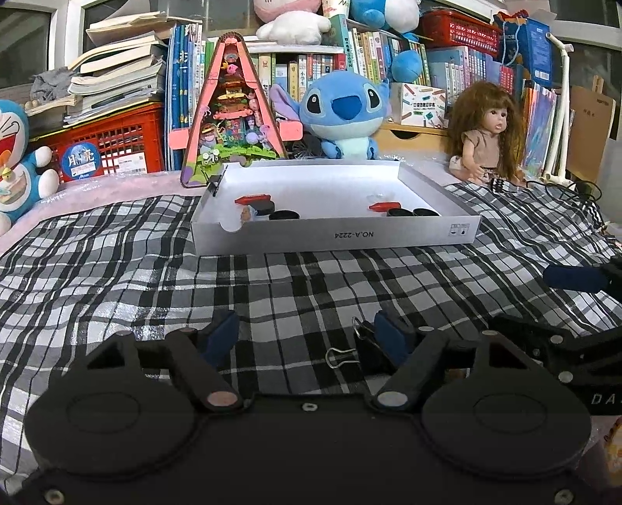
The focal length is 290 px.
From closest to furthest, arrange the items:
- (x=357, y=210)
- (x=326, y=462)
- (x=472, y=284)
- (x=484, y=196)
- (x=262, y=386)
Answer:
(x=326, y=462), (x=262, y=386), (x=472, y=284), (x=357, y=210), (x=484, y=196)

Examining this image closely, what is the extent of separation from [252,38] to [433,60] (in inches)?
17.67

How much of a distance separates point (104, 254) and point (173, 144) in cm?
25.8

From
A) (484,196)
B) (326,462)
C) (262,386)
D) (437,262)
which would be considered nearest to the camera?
(326,462)

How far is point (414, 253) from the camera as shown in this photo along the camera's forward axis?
10.67 inches

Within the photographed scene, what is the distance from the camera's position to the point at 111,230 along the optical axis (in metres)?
0.281

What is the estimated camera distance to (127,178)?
440 millimetres

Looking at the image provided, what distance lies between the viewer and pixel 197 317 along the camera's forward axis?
0.190 m

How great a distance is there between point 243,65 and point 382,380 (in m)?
0.425

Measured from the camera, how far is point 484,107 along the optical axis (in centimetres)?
45.8

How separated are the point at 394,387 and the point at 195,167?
450mm

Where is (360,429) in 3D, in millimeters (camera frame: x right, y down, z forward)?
(11, 37, 49)

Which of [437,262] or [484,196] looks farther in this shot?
[484,196]

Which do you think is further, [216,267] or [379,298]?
[216,267]

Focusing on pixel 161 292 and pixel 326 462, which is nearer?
pixel 326 462

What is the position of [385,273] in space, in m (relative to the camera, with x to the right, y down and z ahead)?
(0.065, 0.025, 0.243)

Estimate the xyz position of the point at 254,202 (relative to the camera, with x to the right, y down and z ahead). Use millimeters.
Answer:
(-67, -51, 348)

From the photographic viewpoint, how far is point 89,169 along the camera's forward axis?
0.453 metres

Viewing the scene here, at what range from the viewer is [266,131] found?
0.424 m

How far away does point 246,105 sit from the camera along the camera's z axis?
41.8 cm

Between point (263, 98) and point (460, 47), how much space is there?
0.523 metres

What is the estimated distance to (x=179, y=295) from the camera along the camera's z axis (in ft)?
0.681

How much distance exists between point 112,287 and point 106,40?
54.9cm
